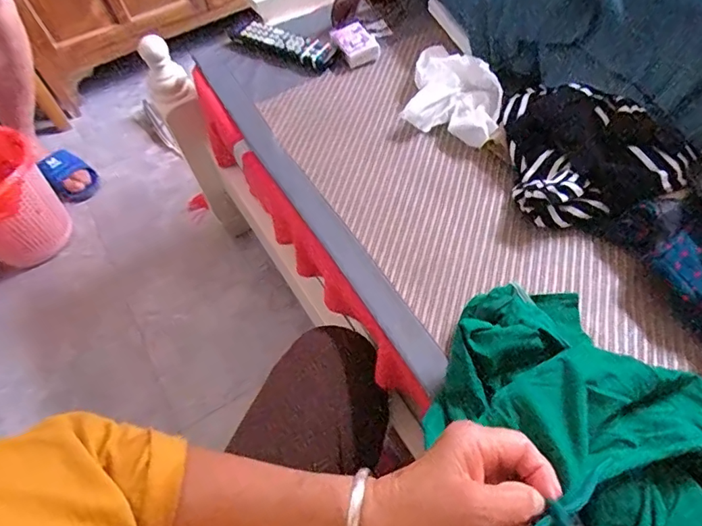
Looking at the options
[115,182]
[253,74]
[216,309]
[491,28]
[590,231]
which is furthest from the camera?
[115,182]

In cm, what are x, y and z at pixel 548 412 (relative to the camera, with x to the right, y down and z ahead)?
(14.7, 11.1, 36.3)

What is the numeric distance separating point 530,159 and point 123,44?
1.169 m

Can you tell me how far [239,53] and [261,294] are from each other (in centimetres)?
50.0

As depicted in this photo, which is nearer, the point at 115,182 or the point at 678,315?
the point at 678,315

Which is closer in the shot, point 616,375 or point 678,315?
point 616,375

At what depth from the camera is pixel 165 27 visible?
4.479 ft

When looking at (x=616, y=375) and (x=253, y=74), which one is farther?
(x=253, y=74)

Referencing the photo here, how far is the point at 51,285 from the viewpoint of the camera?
1.117 metres

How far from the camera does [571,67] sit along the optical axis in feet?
2.039

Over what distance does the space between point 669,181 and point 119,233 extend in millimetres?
1124

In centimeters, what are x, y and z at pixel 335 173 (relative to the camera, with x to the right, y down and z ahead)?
(-2.0, -12.2, 68.7)

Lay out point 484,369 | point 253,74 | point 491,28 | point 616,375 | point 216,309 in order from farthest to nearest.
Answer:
point 216,309
point 253,74
point 491,28
point 484,369
point 616,375

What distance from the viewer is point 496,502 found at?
0.920ft

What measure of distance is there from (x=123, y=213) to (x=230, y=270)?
333 mm

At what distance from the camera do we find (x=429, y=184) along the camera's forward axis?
0.648 meters

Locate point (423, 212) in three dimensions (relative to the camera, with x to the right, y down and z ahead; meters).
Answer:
(0.092, -0.064, 0.625)

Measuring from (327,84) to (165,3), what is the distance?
31.14 inches

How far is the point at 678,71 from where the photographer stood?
52.9cm

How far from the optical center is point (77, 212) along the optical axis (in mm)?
1240

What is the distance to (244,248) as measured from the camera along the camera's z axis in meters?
1.168

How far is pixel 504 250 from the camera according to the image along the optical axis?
1.903 feet

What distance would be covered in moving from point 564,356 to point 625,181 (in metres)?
0.269
